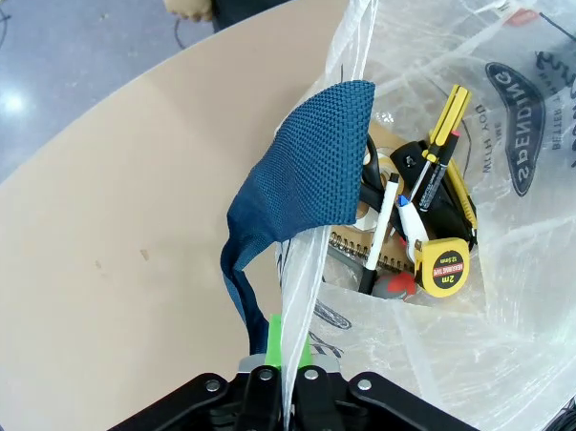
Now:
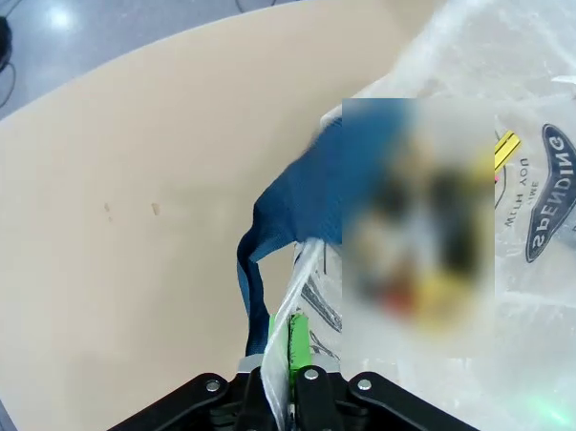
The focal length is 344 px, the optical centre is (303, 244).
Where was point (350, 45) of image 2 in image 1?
[291, 53]
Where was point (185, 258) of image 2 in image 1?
[185, 296]
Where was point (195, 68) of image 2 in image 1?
[150, 111]
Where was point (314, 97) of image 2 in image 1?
[270, 110]
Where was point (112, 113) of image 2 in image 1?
[81, 173]
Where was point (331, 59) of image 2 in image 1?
[277, 70]
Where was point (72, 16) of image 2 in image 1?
[24, 98]
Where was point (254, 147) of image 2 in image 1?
[225, 172]
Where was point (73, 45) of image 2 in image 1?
[30, 124]
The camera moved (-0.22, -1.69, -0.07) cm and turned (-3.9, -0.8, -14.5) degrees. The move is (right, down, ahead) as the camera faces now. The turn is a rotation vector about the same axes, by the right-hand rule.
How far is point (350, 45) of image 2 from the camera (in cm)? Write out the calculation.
In image 1: (291, 53)
Lens distortion: too large to triangulate
Depth ~ 35.2 cm
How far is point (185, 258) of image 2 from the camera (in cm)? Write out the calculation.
In image 1: (185, 296)
Lens distortion: too large to triangulate
Depth ~ 36.5 cm
